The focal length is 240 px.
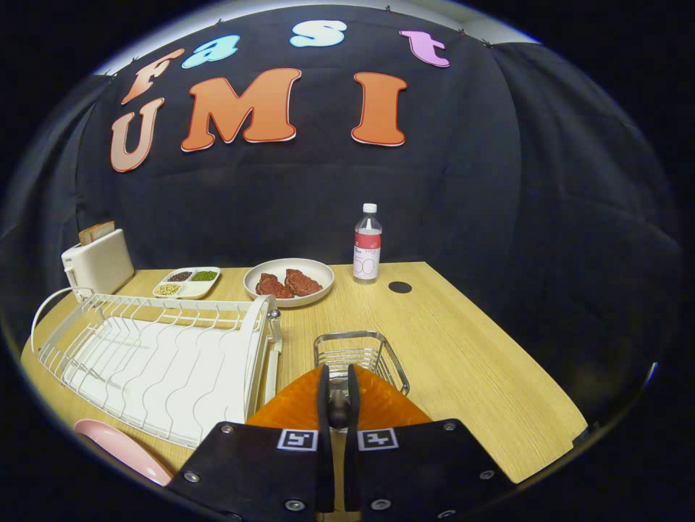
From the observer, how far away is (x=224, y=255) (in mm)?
624

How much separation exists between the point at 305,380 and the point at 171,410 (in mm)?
219

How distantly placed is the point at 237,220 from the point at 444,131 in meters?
0.671

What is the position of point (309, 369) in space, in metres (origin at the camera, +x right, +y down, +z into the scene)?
(-0.048, 0.160, 0.273)

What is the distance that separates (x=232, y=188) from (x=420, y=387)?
64.8cm

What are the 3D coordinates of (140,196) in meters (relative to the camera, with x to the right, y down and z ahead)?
(-0.644, -0.244, 0.505)

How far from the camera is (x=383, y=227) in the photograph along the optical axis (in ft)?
2.171

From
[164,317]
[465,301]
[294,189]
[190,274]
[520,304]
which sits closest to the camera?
[164,317]

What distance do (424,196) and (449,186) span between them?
0.094 m

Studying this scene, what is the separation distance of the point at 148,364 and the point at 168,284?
26.9cm

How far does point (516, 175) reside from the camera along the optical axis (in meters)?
0.600

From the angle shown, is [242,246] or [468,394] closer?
[468,394]

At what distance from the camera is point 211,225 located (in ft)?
1.922

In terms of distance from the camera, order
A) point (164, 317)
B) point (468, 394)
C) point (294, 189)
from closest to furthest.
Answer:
point (468, 394) → point (164, 317) → point (294, 189)

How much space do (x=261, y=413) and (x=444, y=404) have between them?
233mm

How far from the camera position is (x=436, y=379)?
252mm

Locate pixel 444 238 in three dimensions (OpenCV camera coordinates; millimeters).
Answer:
(304, -84, 696)

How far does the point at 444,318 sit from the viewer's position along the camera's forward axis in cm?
38.6

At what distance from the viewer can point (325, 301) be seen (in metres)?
0.443

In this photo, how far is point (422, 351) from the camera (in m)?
0.305

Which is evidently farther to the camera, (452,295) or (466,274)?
(466,274)

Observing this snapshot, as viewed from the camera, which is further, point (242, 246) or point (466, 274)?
point (466, 274)

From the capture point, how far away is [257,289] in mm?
449
